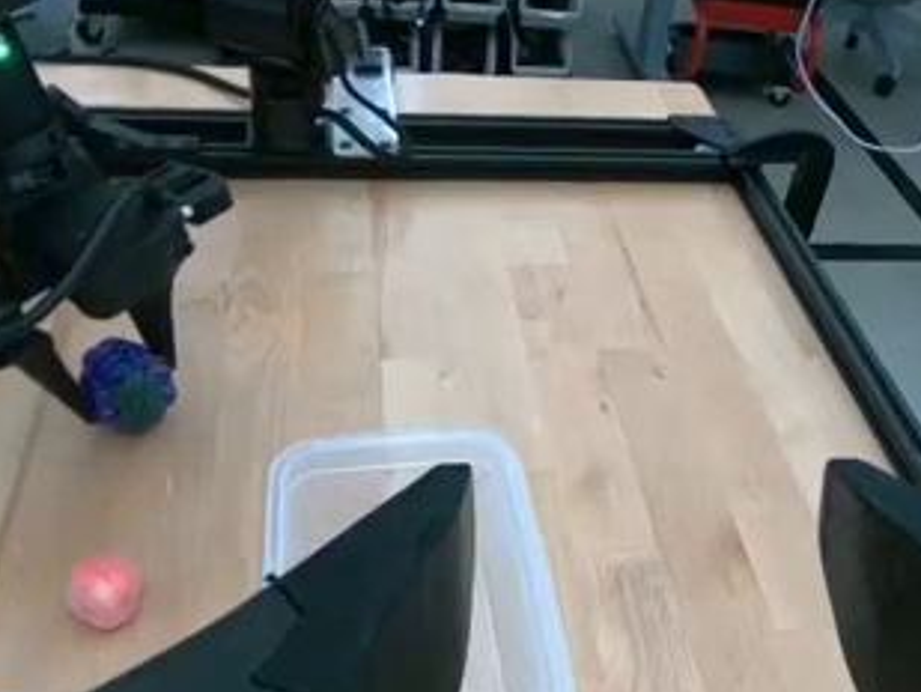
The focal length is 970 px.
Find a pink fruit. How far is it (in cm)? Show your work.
Pixel: (108, 583)
Edge pixels: (92, 627), (116, 556)
Apparent size = √((116 − 92)² + (627 − 556)²) = 75 px
Physical size ≈ 3.2 cm
Depth = focal length × physical size / apparent size = 970 × 3.2 / 75 = 41.4 cm
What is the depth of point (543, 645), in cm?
45.9
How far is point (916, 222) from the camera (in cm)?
247.9
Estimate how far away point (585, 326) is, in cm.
65.1
